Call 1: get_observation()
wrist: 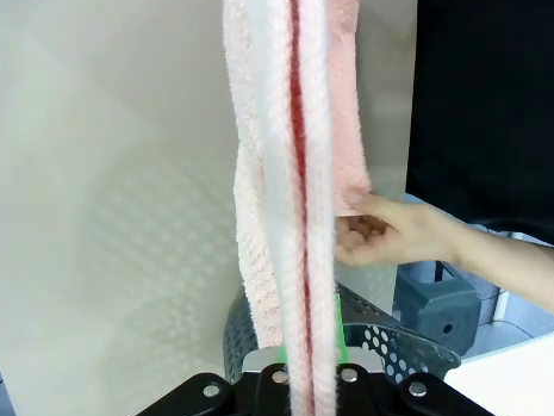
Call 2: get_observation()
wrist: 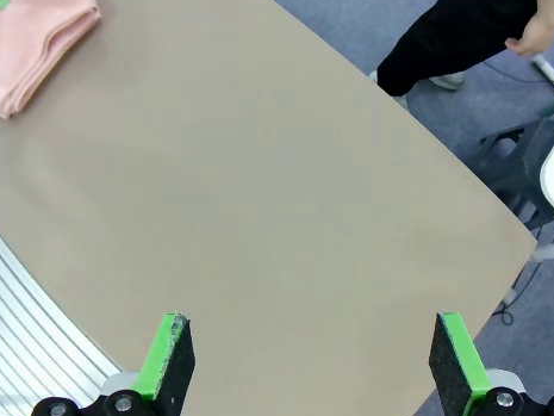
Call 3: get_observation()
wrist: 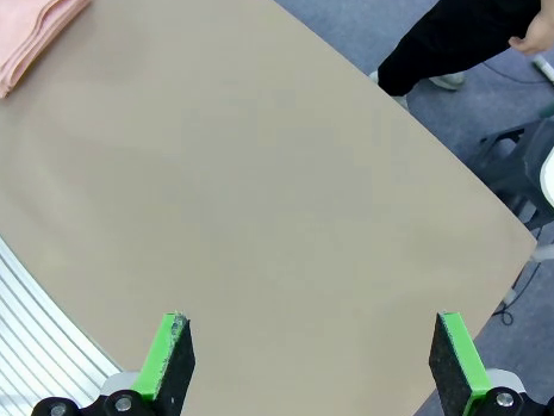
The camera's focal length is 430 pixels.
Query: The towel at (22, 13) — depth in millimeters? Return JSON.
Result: {"answer_mm": 610}
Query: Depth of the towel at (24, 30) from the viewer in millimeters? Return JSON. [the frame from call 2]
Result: {"answer_mm": 609}
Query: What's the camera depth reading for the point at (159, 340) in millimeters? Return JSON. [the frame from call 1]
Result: {"answer_mm": 560}
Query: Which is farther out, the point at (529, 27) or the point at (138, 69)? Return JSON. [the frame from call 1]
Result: {"answer": "point at (138, 69)"}
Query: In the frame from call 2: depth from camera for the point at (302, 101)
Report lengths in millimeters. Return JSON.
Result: {"answer_mm": 672}
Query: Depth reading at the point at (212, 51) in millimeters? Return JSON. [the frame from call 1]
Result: {"answer_mm": 487}
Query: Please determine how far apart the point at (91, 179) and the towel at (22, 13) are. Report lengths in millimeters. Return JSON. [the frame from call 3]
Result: {"answer_mm": 332}
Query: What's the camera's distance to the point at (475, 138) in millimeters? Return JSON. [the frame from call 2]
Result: {"answer_mm": 1691}
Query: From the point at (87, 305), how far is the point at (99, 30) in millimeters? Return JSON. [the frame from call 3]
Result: {"answer_mm": 464}
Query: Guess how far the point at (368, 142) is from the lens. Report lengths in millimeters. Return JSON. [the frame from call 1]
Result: {"answer_mm": 567}
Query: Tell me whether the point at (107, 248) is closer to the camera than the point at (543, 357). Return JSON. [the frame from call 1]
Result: {"answer": true}
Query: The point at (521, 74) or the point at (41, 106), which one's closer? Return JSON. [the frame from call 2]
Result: {"answer": "point at (41, 106)"}
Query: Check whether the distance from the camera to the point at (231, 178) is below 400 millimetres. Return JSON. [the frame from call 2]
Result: {"answer": false}
